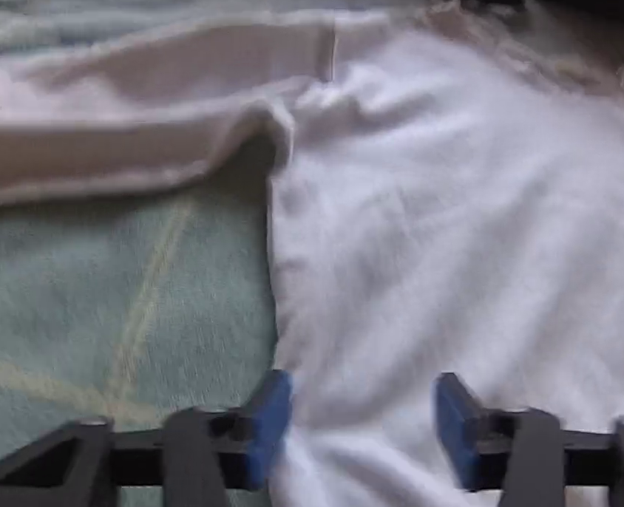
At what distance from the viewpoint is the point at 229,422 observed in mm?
110

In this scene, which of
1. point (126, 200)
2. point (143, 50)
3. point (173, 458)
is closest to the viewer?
point (173, 458)

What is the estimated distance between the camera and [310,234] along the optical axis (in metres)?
0.22

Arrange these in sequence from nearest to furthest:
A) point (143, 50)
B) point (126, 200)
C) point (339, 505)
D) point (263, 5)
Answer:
point (339, 505) < point (126, 200) < point (143, 50) < point (263, 5)

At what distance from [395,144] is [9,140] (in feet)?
0.60

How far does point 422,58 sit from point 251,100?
0.523 ft

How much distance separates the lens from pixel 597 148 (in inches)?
12.94

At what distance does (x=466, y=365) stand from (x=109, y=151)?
16.6 centimetres

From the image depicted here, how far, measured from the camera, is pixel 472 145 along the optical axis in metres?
0.29

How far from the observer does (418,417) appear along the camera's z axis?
0.18m

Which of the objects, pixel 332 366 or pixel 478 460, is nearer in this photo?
pixel 478 460

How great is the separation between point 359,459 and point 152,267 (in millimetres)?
99

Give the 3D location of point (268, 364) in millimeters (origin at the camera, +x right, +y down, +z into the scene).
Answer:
(-15, 37, 182)

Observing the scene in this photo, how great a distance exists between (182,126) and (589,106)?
1.008ft

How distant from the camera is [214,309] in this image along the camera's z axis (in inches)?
7.53

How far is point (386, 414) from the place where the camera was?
176 mm

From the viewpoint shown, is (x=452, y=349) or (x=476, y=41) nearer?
(x=452, y=349)

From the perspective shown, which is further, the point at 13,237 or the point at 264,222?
the point at 264,222

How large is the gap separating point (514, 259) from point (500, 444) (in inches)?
6.15

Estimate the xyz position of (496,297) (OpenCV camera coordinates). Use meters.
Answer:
(0.077, 0.019, 0.221)

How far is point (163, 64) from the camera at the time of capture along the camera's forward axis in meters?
0.26

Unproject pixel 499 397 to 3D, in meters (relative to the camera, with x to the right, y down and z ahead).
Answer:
(0.068, 0.053, 0.189)

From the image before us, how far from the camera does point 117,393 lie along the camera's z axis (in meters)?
0.16
